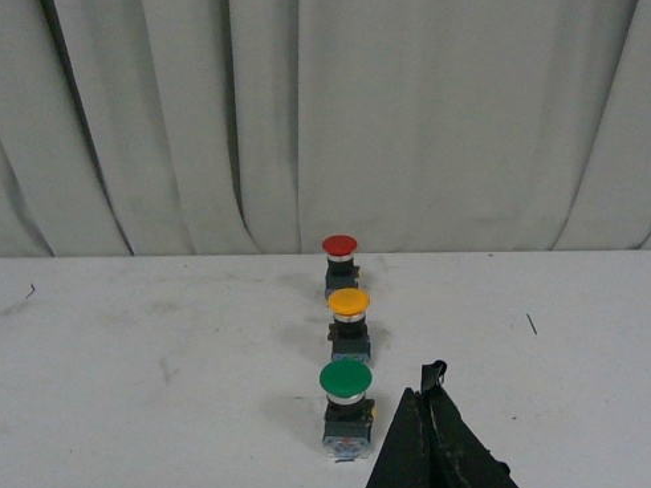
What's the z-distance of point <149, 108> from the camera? 616 mm
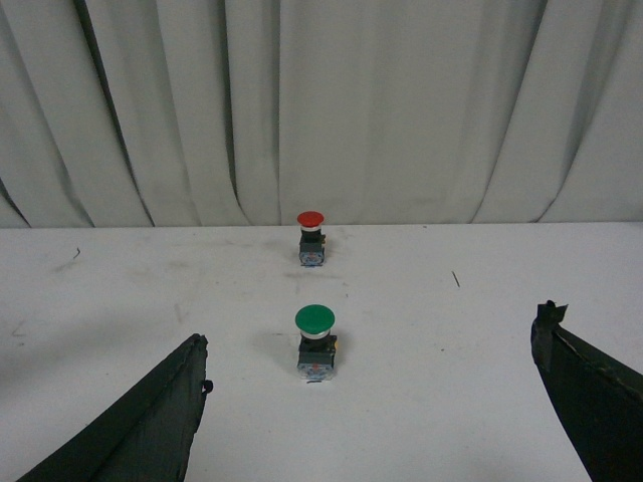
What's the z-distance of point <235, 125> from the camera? 593 mm
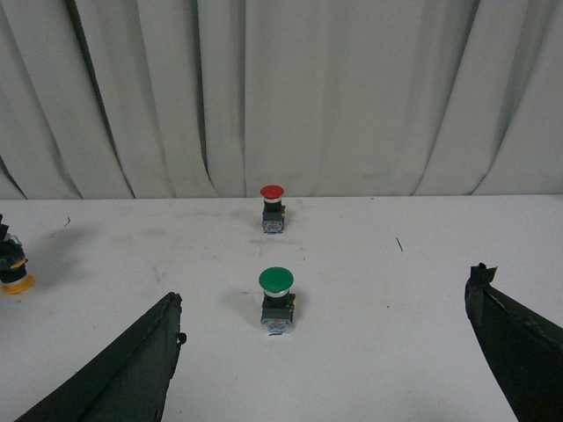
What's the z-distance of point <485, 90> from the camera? 558 mm
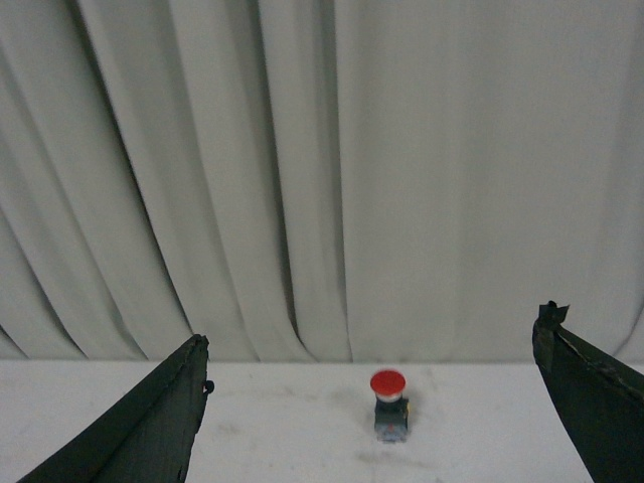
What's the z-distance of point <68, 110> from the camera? 441 mm
